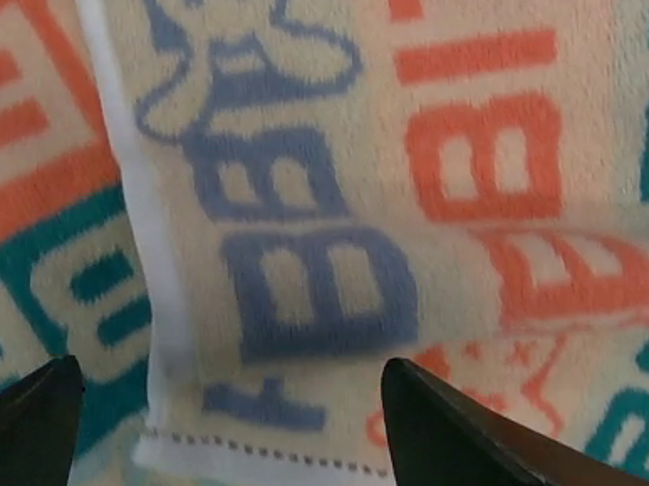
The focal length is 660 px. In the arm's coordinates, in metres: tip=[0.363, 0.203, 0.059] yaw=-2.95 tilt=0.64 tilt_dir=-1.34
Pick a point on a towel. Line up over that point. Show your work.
Towel: pixel (421, 128)
Going straight down, the gripper lands at: (235, 336)
Gap right in the image: about 0.048 m
Gap up in the image: about 0.055 m
Image right, in the arm's axes = (cos(yaw), sin(yaw)) = (cos(-2.95), sin(-2.95)) = (-0.982, -0.190)
Image up, in the arm's axes = (-sin(yaw), cos(yaw)) = (0.190, -0.982)
Move = gap right * image right + gap up * image up = 0.048 * (-0.982, -0.190) + 0.055 * (0.190, -0.982) = (-0.037, -0.063) m
New position = tip + move = (0.363, 0.203) + (-0.037, -0.063) = (0.326, 0.140) m
Length of the move = sqrt((-0.037)^2 + (-0.063)^2) = 0.073 m
Lined up already (within 0.02 m)? 0.073 >= 0.02, so no
